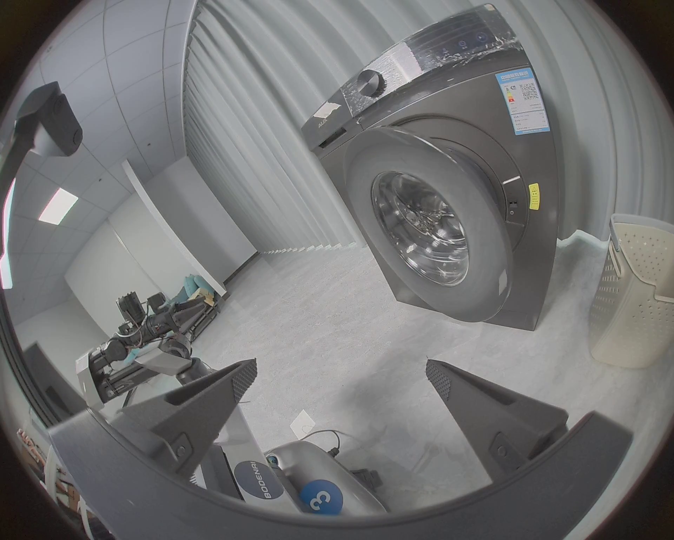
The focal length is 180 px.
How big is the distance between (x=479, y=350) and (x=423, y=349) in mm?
205

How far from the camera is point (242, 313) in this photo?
1882mm

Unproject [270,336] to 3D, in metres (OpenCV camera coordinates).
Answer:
(-0.490, 0.487, 1.239)

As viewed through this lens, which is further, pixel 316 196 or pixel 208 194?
pixel 208 194

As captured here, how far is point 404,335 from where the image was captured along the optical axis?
71.4 centimetres

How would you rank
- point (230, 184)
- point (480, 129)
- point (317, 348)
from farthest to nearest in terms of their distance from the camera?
point (230, 184) > point (317, 348) > point (480, 129)

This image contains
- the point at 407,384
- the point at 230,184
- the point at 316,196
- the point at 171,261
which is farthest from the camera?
the point at 171,261

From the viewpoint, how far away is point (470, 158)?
0.907 feet

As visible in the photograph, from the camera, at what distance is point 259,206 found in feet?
7.328

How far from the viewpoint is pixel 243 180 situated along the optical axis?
2.022m

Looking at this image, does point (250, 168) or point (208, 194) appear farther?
point (208, 194)

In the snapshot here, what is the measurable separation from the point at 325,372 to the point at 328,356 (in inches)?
3.30

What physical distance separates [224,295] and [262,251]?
119.0 cm

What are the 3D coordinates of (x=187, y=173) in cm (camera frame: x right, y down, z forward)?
(-303.9, -195.0, 278.5)

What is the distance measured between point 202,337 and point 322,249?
2033 millimetres

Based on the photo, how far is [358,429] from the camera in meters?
0.500

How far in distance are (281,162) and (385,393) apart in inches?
68.11

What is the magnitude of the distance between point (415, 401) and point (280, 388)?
0.664 m

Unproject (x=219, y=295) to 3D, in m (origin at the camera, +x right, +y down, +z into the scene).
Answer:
(-1.968, 0.438, 2.720)

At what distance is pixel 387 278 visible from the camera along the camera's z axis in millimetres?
772

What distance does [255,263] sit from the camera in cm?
350.2

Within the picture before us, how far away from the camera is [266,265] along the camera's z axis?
2856 mm

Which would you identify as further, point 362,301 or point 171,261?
point 171,261
